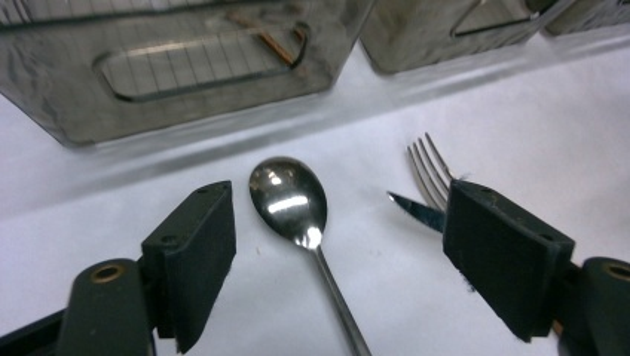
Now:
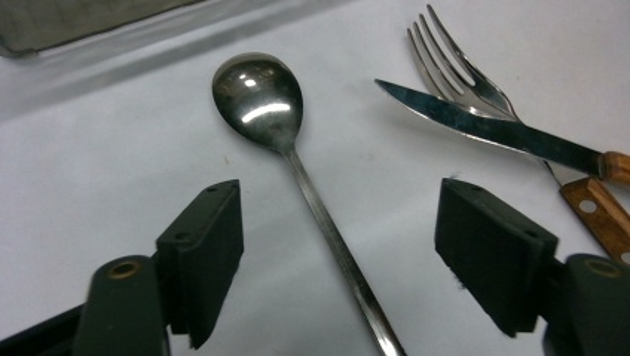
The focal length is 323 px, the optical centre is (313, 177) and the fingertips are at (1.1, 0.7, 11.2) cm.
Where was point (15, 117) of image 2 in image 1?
[67, 201]
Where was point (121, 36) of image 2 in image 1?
[170, 133]
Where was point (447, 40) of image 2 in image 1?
[438, 158]
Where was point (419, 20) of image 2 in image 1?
[418, 142]
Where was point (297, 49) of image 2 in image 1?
[320, 156]
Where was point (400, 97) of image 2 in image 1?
[406, 208]
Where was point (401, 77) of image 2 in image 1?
[403, 186]
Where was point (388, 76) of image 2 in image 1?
[393, 184]
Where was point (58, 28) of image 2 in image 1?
[115, 123]
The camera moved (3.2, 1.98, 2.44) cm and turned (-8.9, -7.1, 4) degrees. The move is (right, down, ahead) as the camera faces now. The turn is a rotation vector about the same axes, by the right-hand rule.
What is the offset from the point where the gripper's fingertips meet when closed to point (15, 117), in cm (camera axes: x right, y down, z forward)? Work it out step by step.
In image 1: (67, 201)
Lens distortion: small
Without the rotation = (67, 201) rotated by (8.9, 7.1, -4) degrees = (126, 165)
Parallax in x = 126 - 15 = 111 px
Pixels from centre = 126 - 313 = -187 px
Depth = (focal length * move right - pixels from centre * move ahead) / parallax = (323 * 3.2 - (-187) * 2.44) / 111 = (1033.6 - (-456.28)) / 111 = 1489.88 / 111 = 13.4 cm
Right of the camera = (x - centre x) * depth / focal length = (15 - 313) * 13.4 / 323 = -12.4 cm
Down from the camera = (y - centre y) * depth / focal length = (117 - 177) * 13.4 / 323 = -2.5 cm
Offset = (right, down, depth) - fingertips = (-12.4, -2.5, 13.4) - (1.1, 0.7, 11.2) = (-13.5, -3.2, 2.2) cm
Would the fingertips close on that exact spot? no
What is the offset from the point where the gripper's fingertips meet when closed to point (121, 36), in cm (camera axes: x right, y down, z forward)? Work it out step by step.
In image 1: (170, 133)
Lens distortion: small
Without the rotation = (170, 133) rotated by (8.9, 7.1, -4) degrees = (208, 92)
Parallax in x = 208 - 121 = 87 px
Pixels from centre = 208 - 313 = -105 px
Depth = (focal length * move right - pixels from centre * move ahead) / parallax = (323 * 3.2 - (-105) * 2.44) / 87 = (1033.6 - (-256.2)) / 87 = 1289.8 / 87 = 14.8 cm
Right of the camera ≈ -8.9 cm
Down from the camera ≈ -6.6 cm
Offset = (right, down, depth) - fingertips = (-8.9, -6.6, 14.8) - (1.1, 0.7, 11.2) = (-10.0, -7.3, 3.6) cm
Would the fingertips close on that exact spot? no
